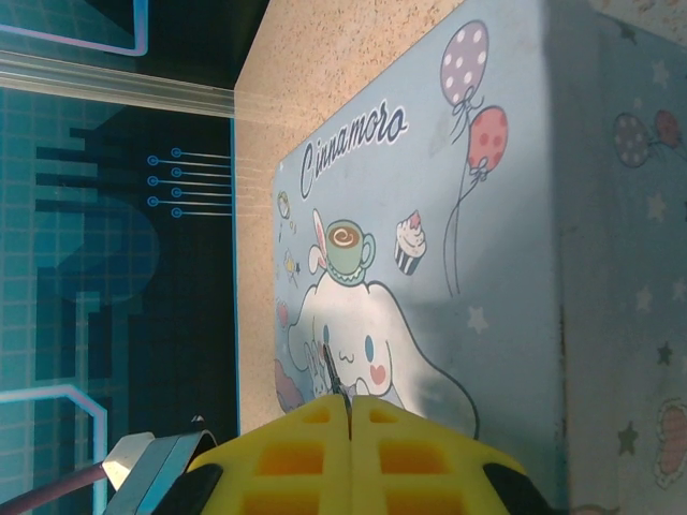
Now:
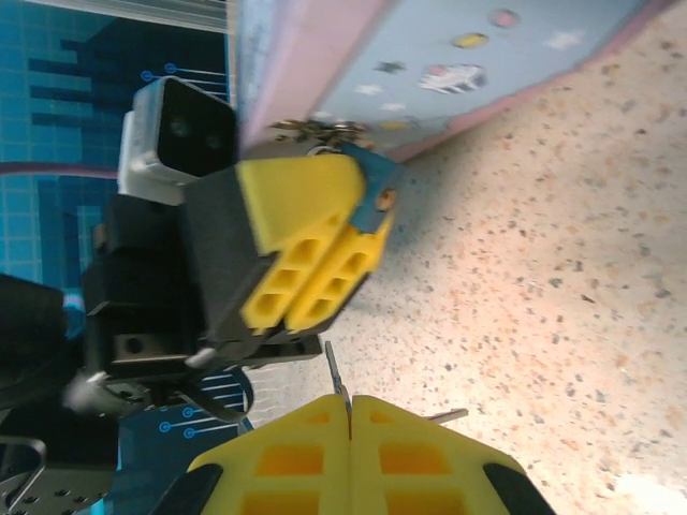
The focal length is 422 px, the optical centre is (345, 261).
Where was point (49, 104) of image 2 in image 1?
[54, 191]
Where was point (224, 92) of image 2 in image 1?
[229, 175]
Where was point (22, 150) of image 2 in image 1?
[23, 237]
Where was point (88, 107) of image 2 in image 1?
[93, 193]
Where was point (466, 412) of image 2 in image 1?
out of view
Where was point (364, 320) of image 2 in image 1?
hidden
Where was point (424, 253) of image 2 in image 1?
hidden
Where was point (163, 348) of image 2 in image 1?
out of view
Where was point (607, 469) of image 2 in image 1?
out of view
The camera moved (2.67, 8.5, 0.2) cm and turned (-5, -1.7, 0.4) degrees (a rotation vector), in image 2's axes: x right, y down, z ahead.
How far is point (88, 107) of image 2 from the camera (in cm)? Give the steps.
Match in image 1: (93, 193)
Lens distortion: small
Corrected for the turn = (93, 193) rotated by (5, 1.7, -0.4) degrees = (105, 158)
Parallax in y = 158 - 107 = 51 px
Pixels from centre = 158 - 261 = -103 px
Depth = (focal length * move down - pixels from centre * move ahead) / parallax = (422 * 8.5 - (-103) * 0.2) / 51 = (3587 - (-20.6)) / 51 = 3607.6 / 51 = 70.7 cm
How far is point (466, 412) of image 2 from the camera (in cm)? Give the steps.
Match in image 1: out of view, so can't triangulate
Depth ≈ 17.8 cm
